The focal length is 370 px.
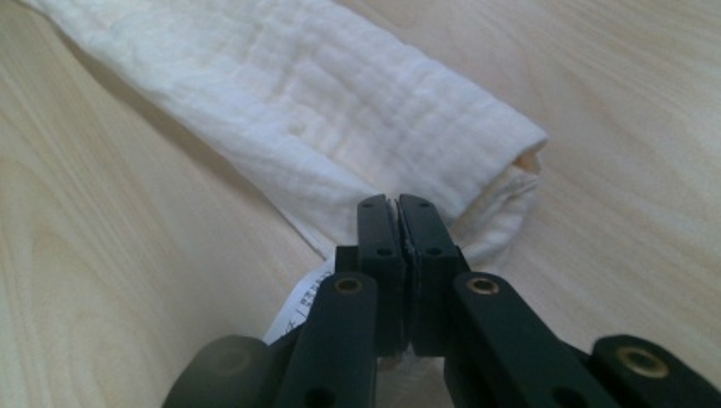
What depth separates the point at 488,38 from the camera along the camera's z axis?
153 mm

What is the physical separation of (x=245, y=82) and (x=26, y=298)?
10.5 cm

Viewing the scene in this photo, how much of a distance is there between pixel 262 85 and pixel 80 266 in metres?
0.090

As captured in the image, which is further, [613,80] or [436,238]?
[613,80]

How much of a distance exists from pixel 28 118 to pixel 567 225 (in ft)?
0.697

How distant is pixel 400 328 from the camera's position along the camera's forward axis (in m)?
0.078

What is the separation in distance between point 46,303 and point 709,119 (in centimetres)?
23.1

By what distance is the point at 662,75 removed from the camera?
0.138 meters

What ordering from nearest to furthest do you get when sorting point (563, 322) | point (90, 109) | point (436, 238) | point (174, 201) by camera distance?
point (436, 238), point (563, 322), point (174, 201), point (90, 109)

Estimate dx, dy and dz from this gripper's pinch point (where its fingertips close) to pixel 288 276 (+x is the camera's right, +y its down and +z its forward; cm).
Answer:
(-3.1, 1.6, 0.2)

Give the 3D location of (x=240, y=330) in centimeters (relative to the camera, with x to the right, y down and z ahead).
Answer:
(-3.5, 3.8, 10.9)

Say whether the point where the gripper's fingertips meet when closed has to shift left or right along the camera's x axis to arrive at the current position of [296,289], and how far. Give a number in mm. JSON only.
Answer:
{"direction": "left", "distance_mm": 27}

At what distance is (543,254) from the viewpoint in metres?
0.112

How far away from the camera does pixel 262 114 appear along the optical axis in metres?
0.134

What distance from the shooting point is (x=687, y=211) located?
4.52 inches

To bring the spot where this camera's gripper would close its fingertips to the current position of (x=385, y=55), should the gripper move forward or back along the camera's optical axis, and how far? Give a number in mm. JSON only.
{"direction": "forward", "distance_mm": 20}

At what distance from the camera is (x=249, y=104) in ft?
0.454

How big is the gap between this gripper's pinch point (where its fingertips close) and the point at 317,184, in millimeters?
25

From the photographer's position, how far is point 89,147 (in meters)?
0.145

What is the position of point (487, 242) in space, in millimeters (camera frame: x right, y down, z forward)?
(33, 10, 95)

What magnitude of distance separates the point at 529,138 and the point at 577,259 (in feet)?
0.136

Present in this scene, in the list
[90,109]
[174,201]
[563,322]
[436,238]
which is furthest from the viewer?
[90,109]

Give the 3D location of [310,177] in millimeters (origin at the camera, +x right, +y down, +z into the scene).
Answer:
(-14, -8, 108)

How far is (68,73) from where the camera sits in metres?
0.164

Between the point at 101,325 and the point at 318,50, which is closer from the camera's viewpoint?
the point at 101,325

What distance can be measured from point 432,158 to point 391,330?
53 mm

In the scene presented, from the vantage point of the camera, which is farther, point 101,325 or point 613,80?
point 613,80
